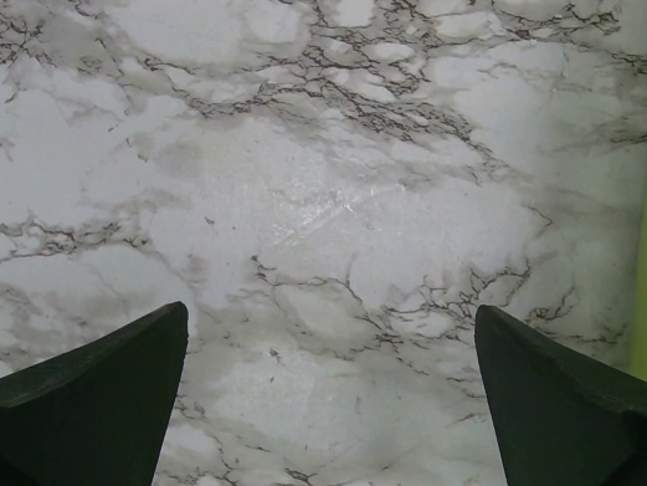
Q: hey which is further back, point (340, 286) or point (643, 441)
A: point (340, 286)
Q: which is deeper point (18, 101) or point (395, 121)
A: point (18, 101)
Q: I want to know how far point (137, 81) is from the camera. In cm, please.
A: 28.6 centimeters
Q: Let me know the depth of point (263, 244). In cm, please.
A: 27.2 centimeters
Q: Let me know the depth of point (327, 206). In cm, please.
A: 26.5 centimeters
